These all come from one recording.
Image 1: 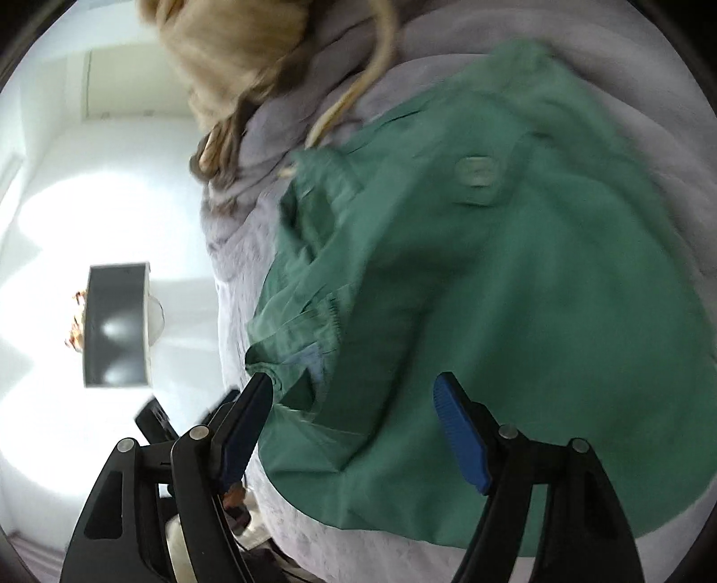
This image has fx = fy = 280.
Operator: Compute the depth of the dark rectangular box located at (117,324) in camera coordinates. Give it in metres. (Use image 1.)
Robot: 1.055 m
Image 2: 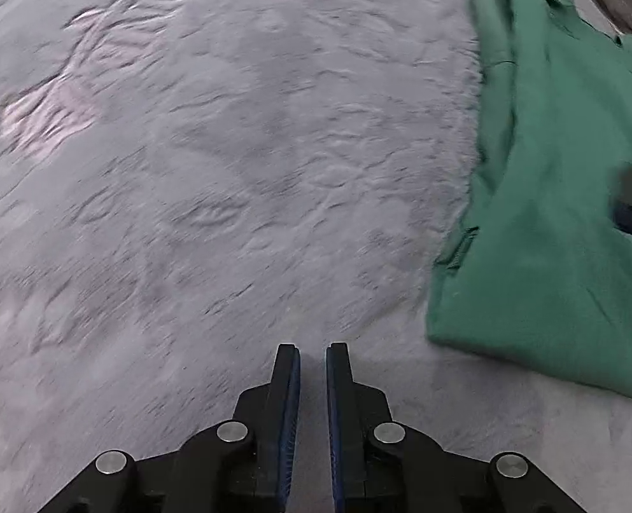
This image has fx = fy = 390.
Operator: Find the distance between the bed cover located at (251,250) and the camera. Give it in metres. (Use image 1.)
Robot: 0.510 m
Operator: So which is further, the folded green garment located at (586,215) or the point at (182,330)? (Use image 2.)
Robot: the folded green garment located at (586,215)
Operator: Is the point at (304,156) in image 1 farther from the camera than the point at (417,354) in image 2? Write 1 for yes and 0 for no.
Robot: 1
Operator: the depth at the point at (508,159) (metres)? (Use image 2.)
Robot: 0.163 m
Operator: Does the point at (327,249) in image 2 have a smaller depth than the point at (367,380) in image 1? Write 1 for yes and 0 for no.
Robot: 1
